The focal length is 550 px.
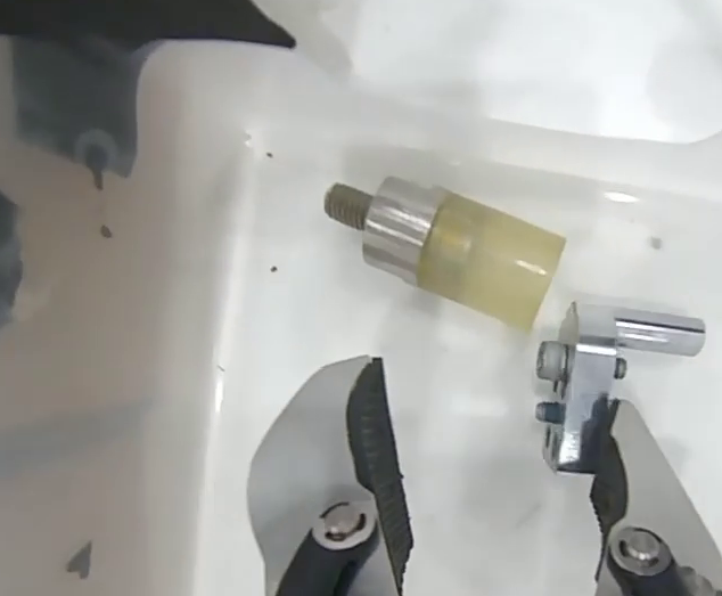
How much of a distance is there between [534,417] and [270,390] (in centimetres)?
7.8

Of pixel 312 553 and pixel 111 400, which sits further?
pixel 111 400

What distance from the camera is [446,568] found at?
0.151 meters

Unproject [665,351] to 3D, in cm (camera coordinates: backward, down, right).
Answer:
(-12.6, 1.2, 7.6)

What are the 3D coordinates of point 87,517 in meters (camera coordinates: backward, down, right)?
(-0.141, 0.054, -0.068)

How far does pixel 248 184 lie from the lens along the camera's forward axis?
170 mm

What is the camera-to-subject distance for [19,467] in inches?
4.86

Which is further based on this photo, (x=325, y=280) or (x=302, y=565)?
(x=325, y=280)

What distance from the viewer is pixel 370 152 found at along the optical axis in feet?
0.526

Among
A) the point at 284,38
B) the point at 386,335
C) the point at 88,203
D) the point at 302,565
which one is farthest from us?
the point at 386,335

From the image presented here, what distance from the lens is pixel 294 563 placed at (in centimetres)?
8.2

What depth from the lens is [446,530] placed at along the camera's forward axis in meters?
0.151

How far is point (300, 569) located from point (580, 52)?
0.138m

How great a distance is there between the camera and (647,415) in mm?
135

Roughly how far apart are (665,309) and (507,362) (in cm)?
4.5

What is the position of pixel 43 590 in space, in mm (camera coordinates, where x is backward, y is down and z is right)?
(-130, 67, -74)

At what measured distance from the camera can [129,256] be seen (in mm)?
146

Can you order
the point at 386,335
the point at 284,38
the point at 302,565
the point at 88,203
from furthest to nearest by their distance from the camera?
1. the point at 386,335
2. the point at 88,203
3. the point at 284,38
4. the point at 302,565

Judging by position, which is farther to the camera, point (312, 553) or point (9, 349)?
point (9, 349)

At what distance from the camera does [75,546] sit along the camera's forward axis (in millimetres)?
138

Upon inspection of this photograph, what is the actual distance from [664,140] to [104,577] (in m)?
0.185

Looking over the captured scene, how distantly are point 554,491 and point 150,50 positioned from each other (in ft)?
0.474

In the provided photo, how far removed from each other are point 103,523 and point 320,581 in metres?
0.092
